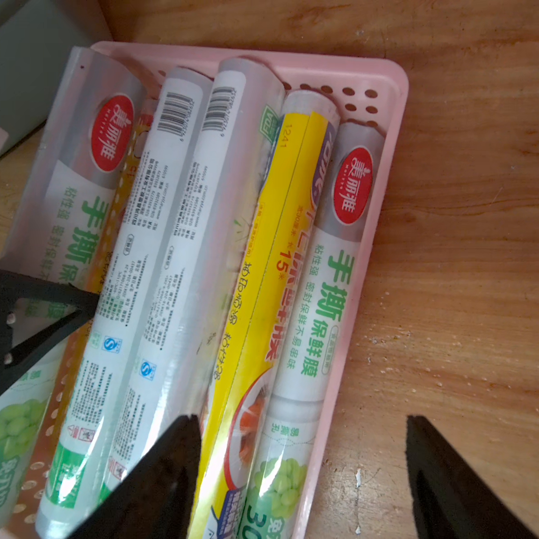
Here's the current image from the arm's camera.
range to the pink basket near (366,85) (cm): 18.8
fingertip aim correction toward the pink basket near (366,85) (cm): 3.4 right; 9.7 up
